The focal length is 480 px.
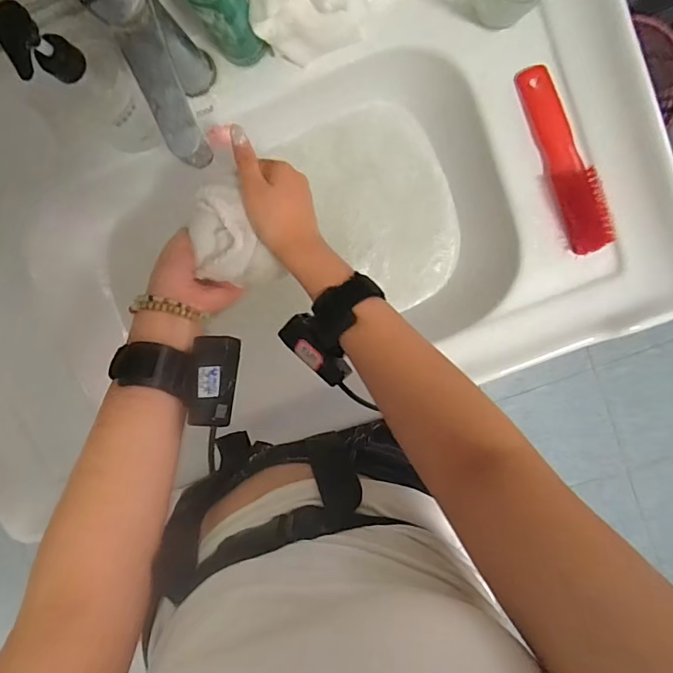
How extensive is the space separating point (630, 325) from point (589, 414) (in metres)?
0.937

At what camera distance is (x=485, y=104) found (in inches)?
19.33

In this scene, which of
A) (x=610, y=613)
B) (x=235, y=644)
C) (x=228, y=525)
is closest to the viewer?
(x=610, y=613)

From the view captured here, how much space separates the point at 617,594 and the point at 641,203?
395 millimetres

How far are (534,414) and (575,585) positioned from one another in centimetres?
119.4

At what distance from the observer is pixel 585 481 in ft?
4.445

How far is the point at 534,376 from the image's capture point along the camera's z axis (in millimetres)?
1311

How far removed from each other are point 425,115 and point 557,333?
0.930ft

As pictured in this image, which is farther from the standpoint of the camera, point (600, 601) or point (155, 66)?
point (155, 66)

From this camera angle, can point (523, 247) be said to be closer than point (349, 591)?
No

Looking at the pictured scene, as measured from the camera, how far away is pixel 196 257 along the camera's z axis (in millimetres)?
433

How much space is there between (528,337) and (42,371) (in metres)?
0.568

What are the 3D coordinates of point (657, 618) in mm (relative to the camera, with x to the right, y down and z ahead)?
(136, 119, 201)

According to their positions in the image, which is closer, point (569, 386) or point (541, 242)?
point (541, 242)

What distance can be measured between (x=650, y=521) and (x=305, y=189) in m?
1.407

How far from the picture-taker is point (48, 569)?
0.995 ft

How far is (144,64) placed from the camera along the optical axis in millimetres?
372

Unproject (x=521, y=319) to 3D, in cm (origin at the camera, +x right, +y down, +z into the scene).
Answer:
(19.8, -1.8, 50.9)

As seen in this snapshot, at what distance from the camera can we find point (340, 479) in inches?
14.50

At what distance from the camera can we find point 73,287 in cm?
58.5

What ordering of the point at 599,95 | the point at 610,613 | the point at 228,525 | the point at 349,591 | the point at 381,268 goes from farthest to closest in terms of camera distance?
1. the point at 381,268
2. the point at 599,95
3. the point at 228,525
4. the point at 349,591
5. the point at 610,613

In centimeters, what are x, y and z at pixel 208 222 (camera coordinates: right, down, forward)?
(-11.3, -10.1, 42.1)

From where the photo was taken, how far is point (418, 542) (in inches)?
12.73
